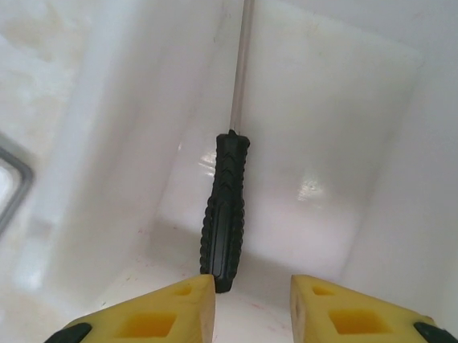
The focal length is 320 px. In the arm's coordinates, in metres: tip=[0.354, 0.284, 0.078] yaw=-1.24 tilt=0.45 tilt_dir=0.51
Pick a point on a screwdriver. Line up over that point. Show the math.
Screwdriver: pixel (225, 212)
Where the gripper would land: (262, 239)
Gap right in the image ≈ -0.017 m
Gap up in the image ≈ 0.016 m
Image right, in the arm's axes = (cos(yaw), sin(yaw)) = (cos(-1.24), sin(-1.24)) = (0.325, -0.946)
Image up, in the arm's axes = (-sin(yaw), cos(yaw)) = (0.946, 0.325)
Move = gap right × image right + gap up × image up = -0.017 × (0.325, -0.946) + 0.016 × (0.946, 0.325) = (0.010, 0.021) m
New position = tip + move = (0.354, 0.284) + (0.010, 0.021) = (0.364, 0.305) m
Length of the move = √(0.010² + 0.021²) = 0.023 m
Already lined up (within 0.02 m)? 0.023 ≥ 0.02, so no
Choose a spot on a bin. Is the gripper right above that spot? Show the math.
Bin: pixel (443, 184)
Where the gripper would land: (262, 239)
Gap right in the image ≈ 0.089 m
Gap up in the image ≈ 0.029 m
Image right, in the arm's axes = (cos(yaw), sin(yaw)) = (cos(-1.24), sin(-1.24)) = (0.325, -0.946)
Image up, in the arm's axes = (-sin(yaw), cos(yaw)) = (0.946, 0.325)
Move = gap right × image right + gap up × image up = 0.089 × (0.325, -0.946) + 0.029 × (0.946, 0.325) = (0.056, -0.075) m
New position = tip + move = (0.354, 0.284) + (0.056, -0.075) = (0.410, 0.209) m
Length of the move = √(0.056² + (-0.075)²) = 0.094 m
Lined up (within 0.02 m)? 0.094 ≥ 0.02, so no
